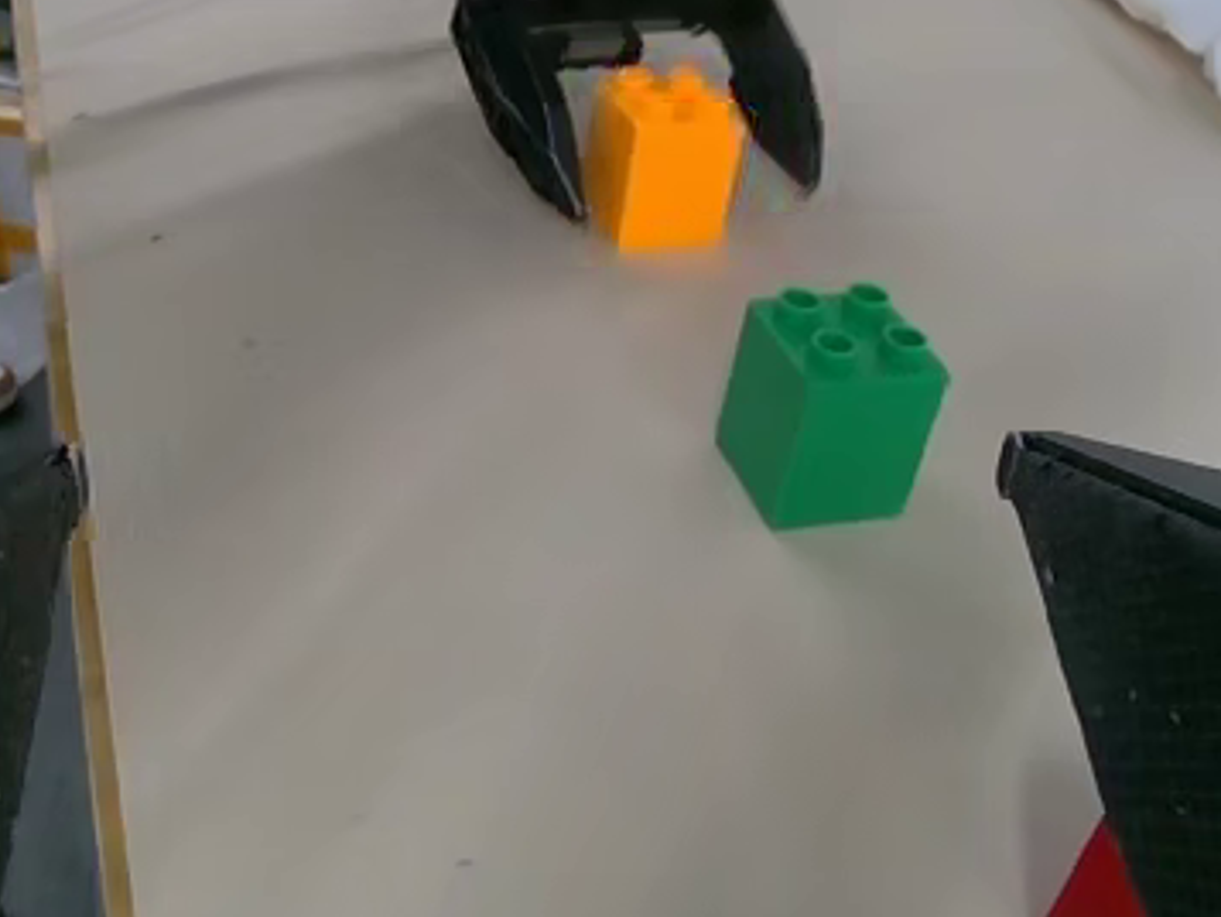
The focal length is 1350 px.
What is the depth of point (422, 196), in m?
0.39
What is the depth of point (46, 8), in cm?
47.1
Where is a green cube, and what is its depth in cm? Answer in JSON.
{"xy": [832, 405], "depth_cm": 26.3}
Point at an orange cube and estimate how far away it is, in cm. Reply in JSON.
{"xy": [668, 155], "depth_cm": 35.4}
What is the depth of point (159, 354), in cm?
31.5
